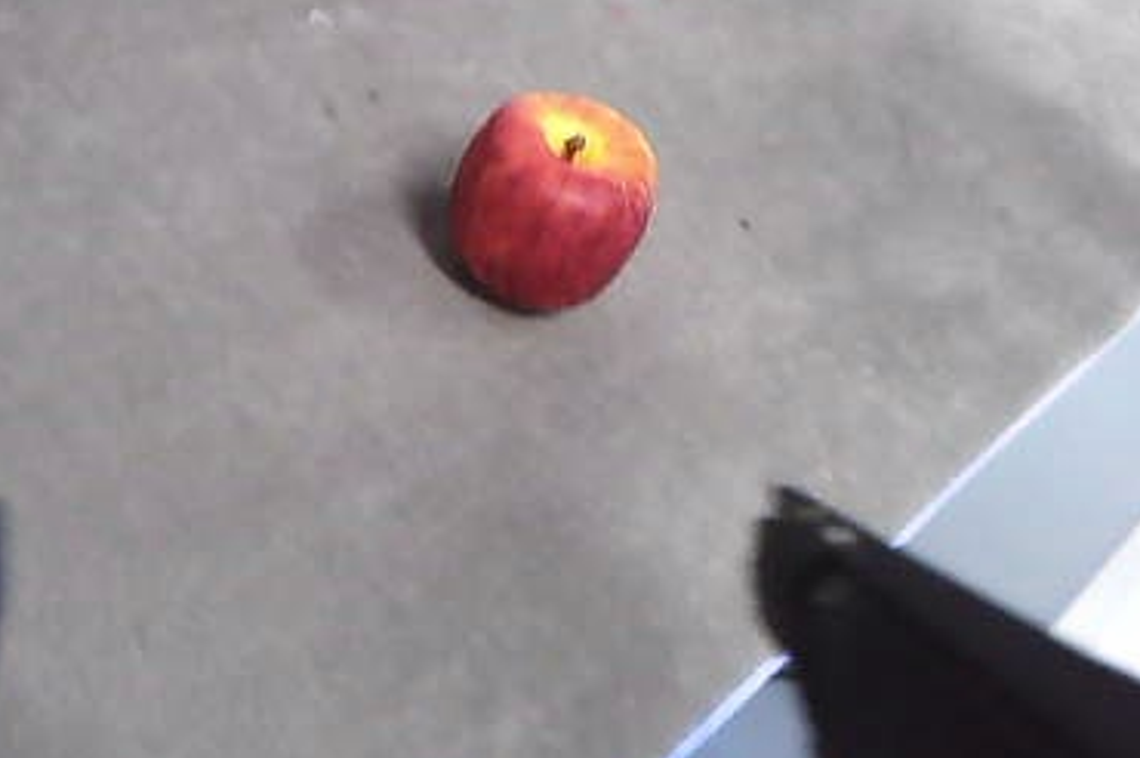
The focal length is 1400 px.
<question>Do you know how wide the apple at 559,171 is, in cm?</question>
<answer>6.7 centimetres, roughly.</answer>
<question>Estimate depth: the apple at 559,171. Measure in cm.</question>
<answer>Its depth is about 47.2 centimetres.</answer>
